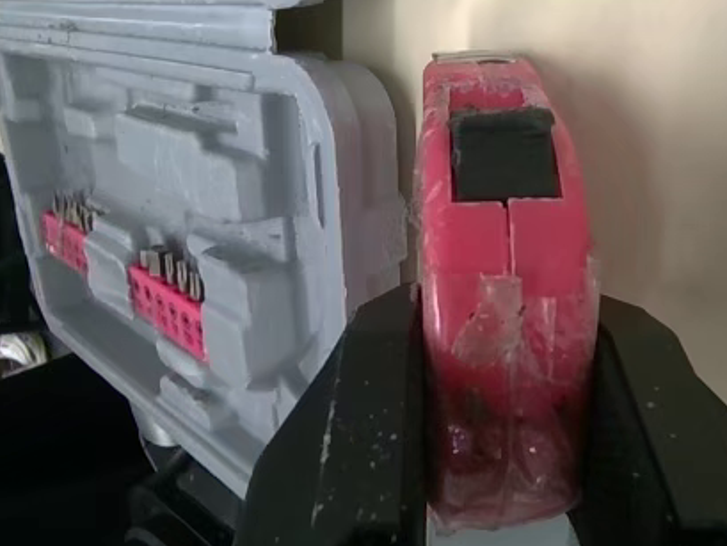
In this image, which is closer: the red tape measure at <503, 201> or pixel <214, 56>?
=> red tape measure at <503, 201>
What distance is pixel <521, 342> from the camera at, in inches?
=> 2.7
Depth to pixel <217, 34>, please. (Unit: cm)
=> 14.3
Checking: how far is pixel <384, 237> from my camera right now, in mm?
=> 133
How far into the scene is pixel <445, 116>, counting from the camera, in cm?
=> 8.4
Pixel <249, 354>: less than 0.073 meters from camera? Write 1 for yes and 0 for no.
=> 0
